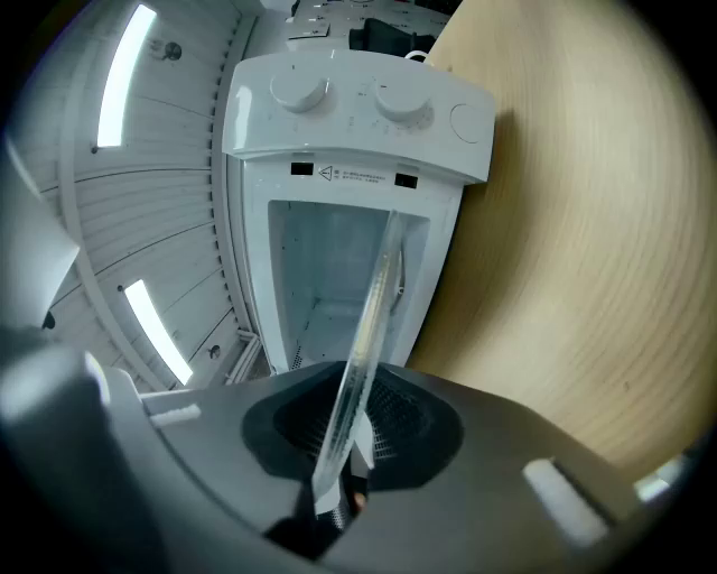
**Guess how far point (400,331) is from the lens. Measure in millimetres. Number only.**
228

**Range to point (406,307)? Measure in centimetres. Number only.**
22.0

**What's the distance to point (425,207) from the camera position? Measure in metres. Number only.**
0.158

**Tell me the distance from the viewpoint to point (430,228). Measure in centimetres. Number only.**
16.8

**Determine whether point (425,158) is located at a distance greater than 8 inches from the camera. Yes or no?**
no

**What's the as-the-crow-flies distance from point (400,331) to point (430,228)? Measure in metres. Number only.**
0.141

